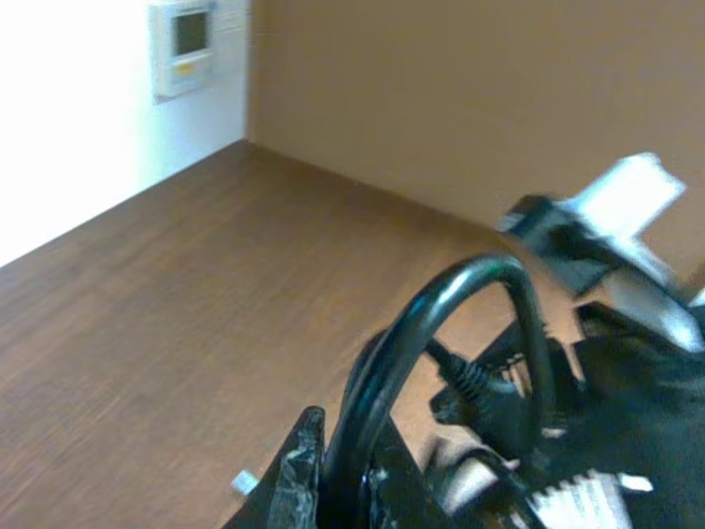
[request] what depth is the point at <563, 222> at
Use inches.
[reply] It's about 7.3 inches away.
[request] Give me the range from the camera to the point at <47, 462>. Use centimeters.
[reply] It's 39.4 centimeters away.
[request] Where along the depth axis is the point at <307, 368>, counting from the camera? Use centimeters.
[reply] Roughly 52.3 centimeters from the viewpoint.
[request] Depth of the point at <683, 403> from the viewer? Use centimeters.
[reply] Close to 15.5 centimeters.
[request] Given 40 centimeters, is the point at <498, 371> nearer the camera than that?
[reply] yes
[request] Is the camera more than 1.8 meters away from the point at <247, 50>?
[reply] no
